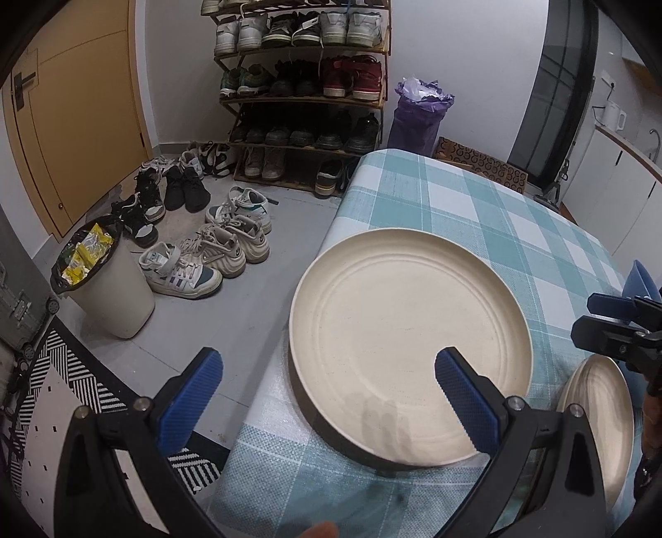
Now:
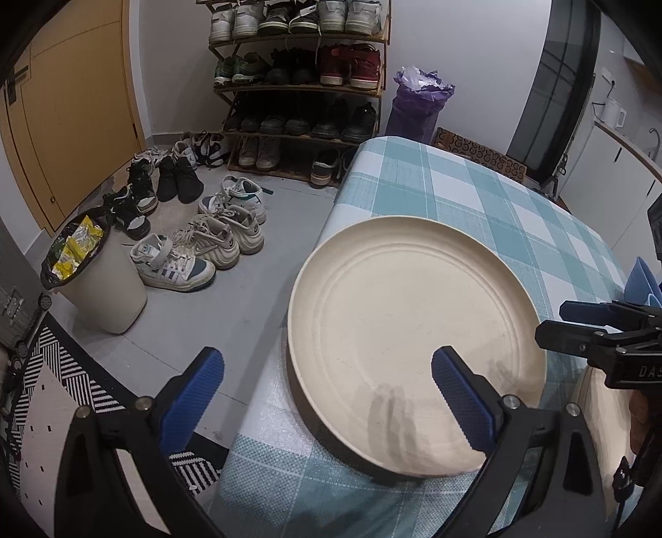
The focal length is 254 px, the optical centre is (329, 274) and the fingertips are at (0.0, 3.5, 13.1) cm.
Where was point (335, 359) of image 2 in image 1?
[332, 358]
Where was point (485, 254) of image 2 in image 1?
[476, 264]
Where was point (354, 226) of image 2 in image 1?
[352, 237]
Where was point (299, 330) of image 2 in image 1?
[299, 332]
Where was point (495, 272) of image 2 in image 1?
[485, 280]
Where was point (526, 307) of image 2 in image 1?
[515, 312]
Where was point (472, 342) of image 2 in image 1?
[462, 345]
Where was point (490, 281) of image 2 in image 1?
[481, 288]
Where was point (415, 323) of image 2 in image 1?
[407, 327]
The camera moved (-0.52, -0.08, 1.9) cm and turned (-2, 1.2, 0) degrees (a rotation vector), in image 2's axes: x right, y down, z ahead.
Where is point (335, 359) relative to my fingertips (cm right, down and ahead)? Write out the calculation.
Same point in image 1: (332, 358)
Lens distortion: small
With the camera's turn undone = (332, 358) rotated by (2, -1.2, 0) degrees = (327, 348)
Parallax in y = 348 − 359 = -11 px
Pixels from centre = 348 − 274 = 74 px
Depth = (focal length × move down − pixels from centre × move ahead) / parallax = (254 × (-0.08) − 74 × 1.9) / (-11) = (-20.32 − 140.6) / (-11) = -160.92 / (-11) = 14.6 cm
Right of the camera ≈ 0.4 cm
Down from the camera ≈ 5.1 cm
Offset = (right, down, depth) − fingertips = (0.4, 5.1, 14.6) − (0.0, 3.5, 13.1) = (0.4, 1.6, 1.5) cm
Between the fingers? no
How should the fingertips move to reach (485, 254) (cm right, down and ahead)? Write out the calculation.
Same point in image 1: (476, 264)
Lens distortion: too large to triangulate
Depth by eye ≈ 19.6 cm
Right of the camera ≈ 14.0 cm
Down from the camera ≈ -1.8 cm
Offset = (right, down, depth) − fingertips = (14.0, -1.8, 19.6) − (0.0, 3.5, 13.1) = (14.0, -5.3, 6.5) cm
Between the fingers? no
